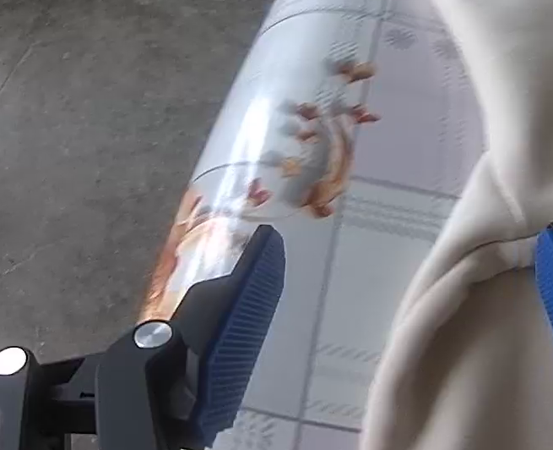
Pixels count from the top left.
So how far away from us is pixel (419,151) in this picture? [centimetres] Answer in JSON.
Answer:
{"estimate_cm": 21.0}
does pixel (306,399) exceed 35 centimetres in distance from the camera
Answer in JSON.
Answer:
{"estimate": false}
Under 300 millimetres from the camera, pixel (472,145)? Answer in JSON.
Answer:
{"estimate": true}
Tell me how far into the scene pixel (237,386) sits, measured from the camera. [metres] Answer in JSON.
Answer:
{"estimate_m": 0.093}
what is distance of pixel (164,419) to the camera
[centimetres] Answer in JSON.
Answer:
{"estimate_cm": 7.4}
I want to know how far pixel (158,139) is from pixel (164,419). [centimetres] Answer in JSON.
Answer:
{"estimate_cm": 78.1}
